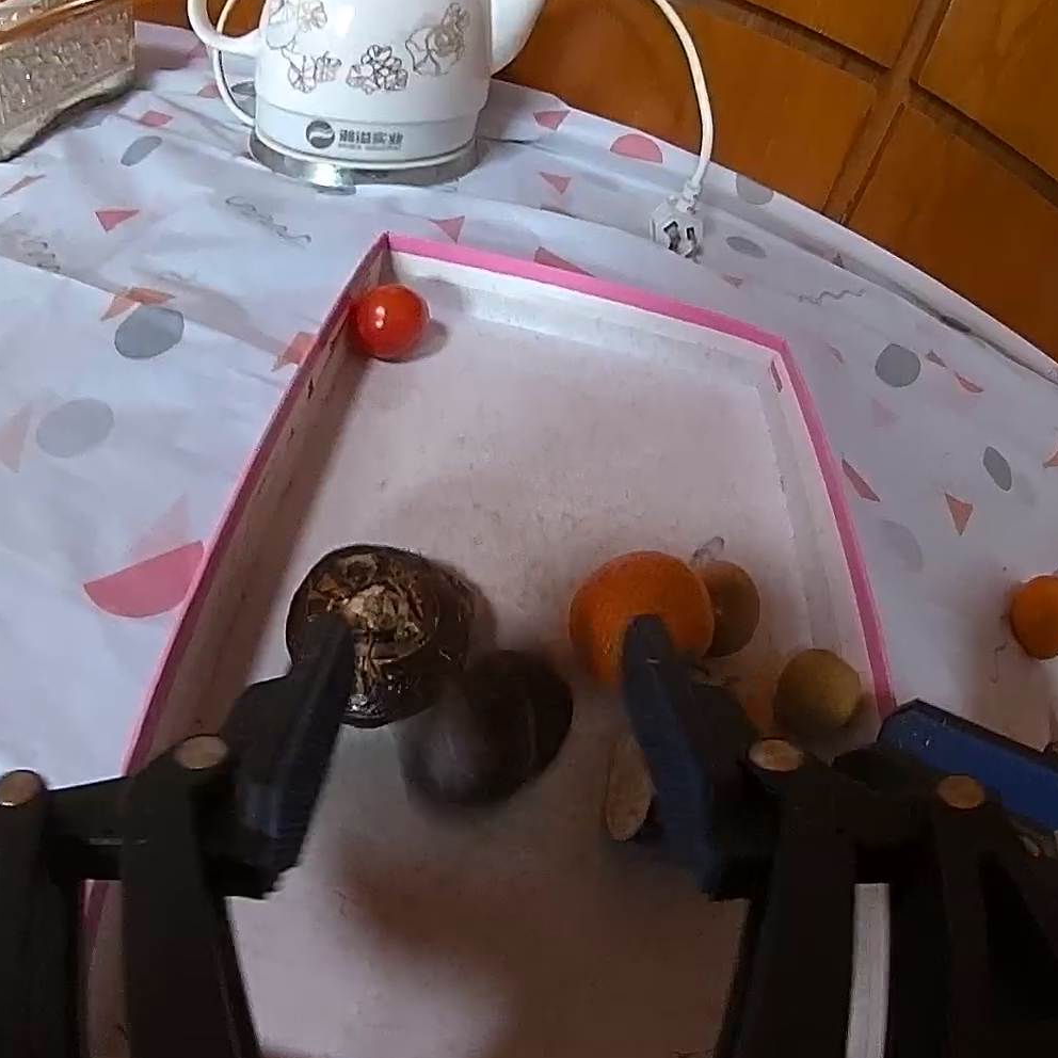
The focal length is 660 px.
The cherry tomato at pixel (393, 313) width?
A) 2.7 centimeters
B) 4.5 centimeters
C) 7.5 centimeters
D) 1.7 centimeters
A
camera to the white kettle at pixel (381, 38) distance pls
A) 2.9 centimeters
B) 6.4 centimeters
C) 29.8 centimeters
D) 13.8 centimeters
C
distance camera the cherry tomato at pixel (393, 313)
A) 161.4 centimeters
B) 45.1 centimeters
C) 23.9 centimeters
D) 85.4 centimeters
C
How far off is the orange at pixel (641, 582) from whoever took this picture?
A) 16.0 centimeters
B) 29.7 centimeters
A
